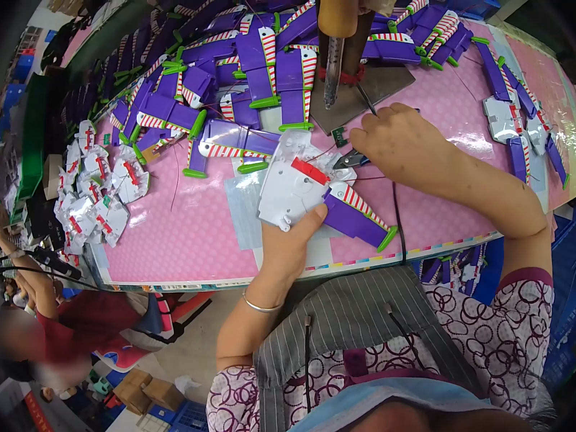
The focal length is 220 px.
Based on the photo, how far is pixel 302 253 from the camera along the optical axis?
0.823ft

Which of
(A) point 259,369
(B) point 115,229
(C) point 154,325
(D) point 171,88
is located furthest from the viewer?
(C) point 154,325

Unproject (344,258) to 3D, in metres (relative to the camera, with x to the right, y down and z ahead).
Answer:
(0.082, 0.061, 0.310)

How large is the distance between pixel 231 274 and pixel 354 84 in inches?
13.20

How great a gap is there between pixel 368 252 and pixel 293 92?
24.3 cm

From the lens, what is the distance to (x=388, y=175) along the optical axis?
0.675 ft

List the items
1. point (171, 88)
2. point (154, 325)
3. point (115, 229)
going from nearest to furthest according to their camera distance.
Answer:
point (171, 88) < point (115, 229) < point (154, 325)

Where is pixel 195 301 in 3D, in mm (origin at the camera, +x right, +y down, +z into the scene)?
(-454, 422, 970)

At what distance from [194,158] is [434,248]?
0.39 meters

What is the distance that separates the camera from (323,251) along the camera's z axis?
0.32 meters

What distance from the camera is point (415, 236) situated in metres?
0.28

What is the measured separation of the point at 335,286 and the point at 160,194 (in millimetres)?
324

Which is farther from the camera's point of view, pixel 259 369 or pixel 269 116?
pixel 269 116

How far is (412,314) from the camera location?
0.678 feet

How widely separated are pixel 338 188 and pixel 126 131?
368 millimetres

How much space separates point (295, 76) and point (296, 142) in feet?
0.33

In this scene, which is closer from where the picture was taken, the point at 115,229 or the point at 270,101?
the point at 270,101

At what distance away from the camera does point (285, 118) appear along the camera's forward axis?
0.27m

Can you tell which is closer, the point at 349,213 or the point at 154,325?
the point at 349,213

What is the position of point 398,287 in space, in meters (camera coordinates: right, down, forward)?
(0.140, 0.089, 0.246)

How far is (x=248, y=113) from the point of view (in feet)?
0.92

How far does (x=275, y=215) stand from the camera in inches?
9.87

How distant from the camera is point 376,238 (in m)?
0.29
